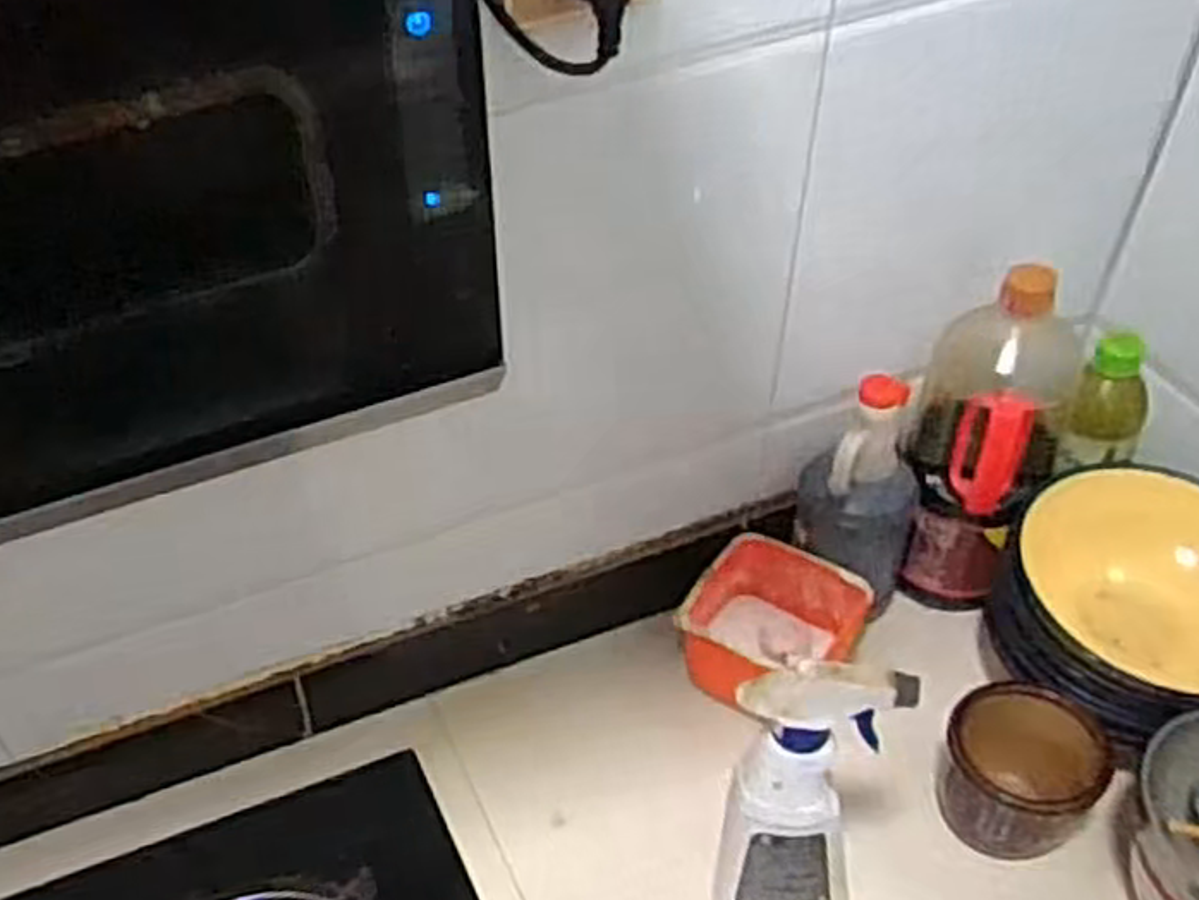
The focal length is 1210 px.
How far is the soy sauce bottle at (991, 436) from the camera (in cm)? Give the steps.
Edge pixels: (1031, 263), (937, 608)
Real size ≈ 26.3 cm
Size in pixels = √((1031 − 937)² + (608 − 263)²) = 358 px
Distance from the camera = focal length × real size / size in pixels = 1210 × 26.3 / 358 = 88.9 cm
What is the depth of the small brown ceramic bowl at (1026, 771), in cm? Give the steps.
Edge pixels: (1022, 683), (1022, 862)
Real size ≈ 12.1 cm
Size in pixels = 862 − 683 = 179 px
Distance from the camera = focal length × real size / size in pixels = 1210 × 12.1 / 179 = 81.8 cm
